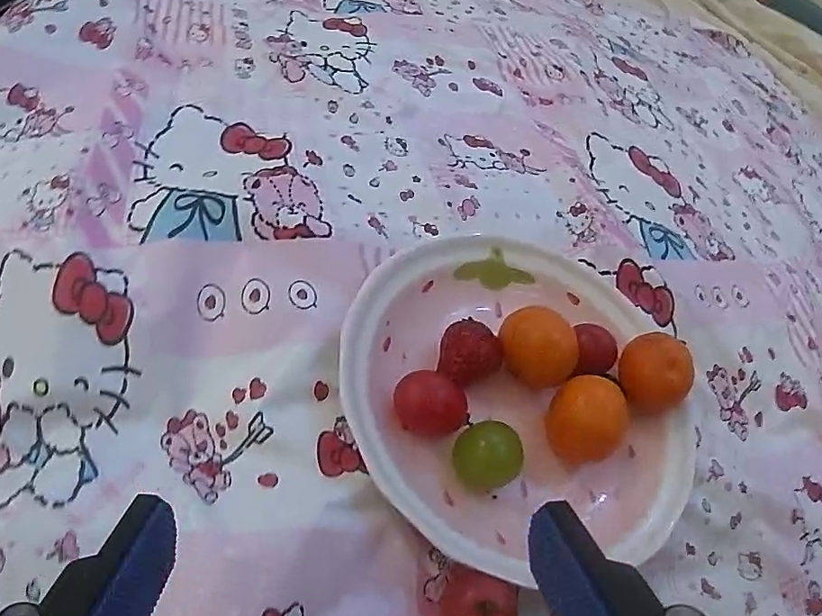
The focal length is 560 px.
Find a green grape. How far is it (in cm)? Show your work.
Location: (483, 450)
Opposite edges: (454, 466), (521, 443)
Apparent size = √((521 − 454)² + (466 − 443)²) = 71 px
Actual size ≈ 3.2 cm
Distance = focal length × actual size / apparent size = 560 × 3.2 / 71 = 25.2 cm
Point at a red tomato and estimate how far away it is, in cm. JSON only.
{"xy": [479, 605], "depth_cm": 19.0}
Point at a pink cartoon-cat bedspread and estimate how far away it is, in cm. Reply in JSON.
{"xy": [88, 287], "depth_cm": 23.4}
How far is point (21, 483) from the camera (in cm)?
19.2
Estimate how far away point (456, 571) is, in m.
0.21
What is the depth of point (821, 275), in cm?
37.3
